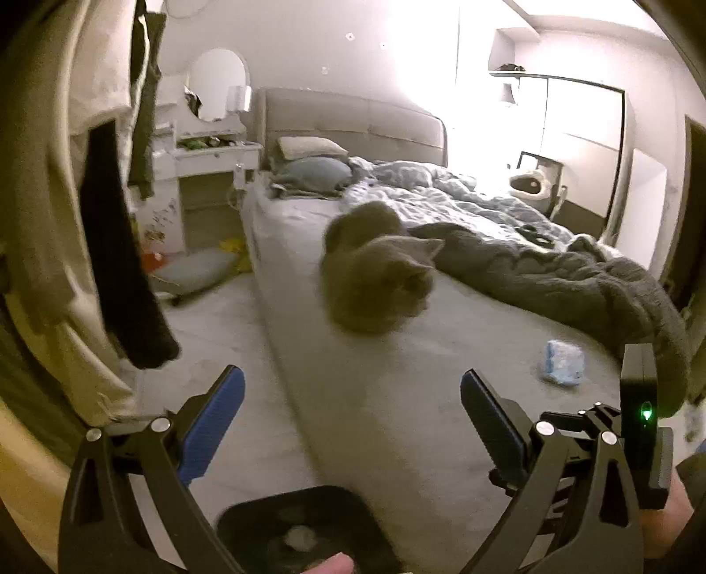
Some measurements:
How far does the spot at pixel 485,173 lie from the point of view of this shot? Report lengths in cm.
208.3
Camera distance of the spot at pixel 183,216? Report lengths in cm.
138.4
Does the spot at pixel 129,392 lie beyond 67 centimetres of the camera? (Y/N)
N
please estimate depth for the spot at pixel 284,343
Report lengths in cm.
68.4
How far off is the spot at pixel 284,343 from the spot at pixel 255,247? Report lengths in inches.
23.0
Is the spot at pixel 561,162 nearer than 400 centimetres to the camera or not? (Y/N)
Y
